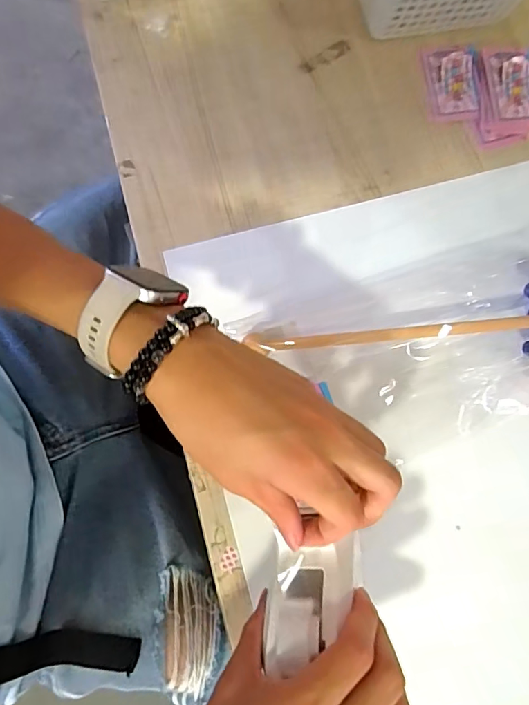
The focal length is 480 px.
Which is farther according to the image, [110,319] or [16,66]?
[16,66]

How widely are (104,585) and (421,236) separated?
0.421 meters

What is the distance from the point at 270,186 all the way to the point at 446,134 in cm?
18.0

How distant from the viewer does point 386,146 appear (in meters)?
0.463

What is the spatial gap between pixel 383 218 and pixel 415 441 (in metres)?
0.201

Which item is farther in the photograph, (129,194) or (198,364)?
(129,194)

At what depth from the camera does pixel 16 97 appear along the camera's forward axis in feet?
4.149

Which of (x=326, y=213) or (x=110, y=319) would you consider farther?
(x=326, y=213)

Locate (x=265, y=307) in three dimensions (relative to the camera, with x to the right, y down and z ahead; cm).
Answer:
(0.1, -3.9, 42.1)

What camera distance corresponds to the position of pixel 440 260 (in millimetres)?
434

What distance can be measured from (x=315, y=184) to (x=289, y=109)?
0.276 ft

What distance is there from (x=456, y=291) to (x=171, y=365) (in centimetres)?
29.1

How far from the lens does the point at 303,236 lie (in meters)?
0.437

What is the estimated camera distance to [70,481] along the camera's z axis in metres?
0.424

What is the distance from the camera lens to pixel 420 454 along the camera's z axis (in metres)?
0.398

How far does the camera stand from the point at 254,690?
0.825ft

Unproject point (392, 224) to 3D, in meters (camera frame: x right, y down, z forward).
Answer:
(0.117, -0.117, 0.441)

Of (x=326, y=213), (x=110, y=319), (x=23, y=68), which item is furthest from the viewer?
(x=23, y=68)

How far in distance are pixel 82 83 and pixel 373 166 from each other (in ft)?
3.768

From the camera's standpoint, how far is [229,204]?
1.452 feet

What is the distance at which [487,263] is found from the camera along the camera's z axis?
0.435 meters

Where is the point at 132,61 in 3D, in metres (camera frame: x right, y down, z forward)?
(-0.131, -0.289, 0.477)

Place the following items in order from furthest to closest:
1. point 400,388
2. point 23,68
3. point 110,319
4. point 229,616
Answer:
1. point 23,68
2. point 400,388
3. point 229,616
4. point 110,319
